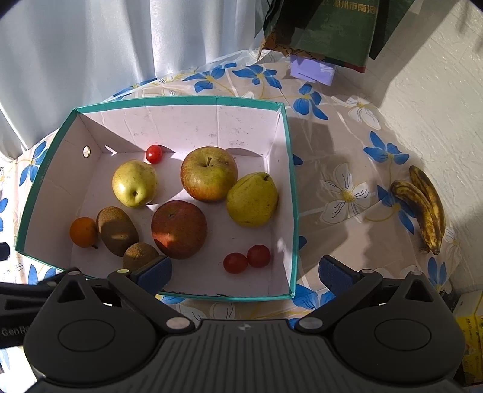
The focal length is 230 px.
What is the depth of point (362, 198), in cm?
31.9
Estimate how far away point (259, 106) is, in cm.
24.7
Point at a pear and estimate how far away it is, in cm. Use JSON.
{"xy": [252, 199], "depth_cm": 23.5}
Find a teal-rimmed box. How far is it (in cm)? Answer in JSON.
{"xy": [69, 184], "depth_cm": 24.8}
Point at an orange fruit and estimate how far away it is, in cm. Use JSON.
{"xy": [83, 232], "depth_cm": 23.4}
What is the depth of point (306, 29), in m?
0.232
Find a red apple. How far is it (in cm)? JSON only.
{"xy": [208, 173], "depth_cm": 25.2}
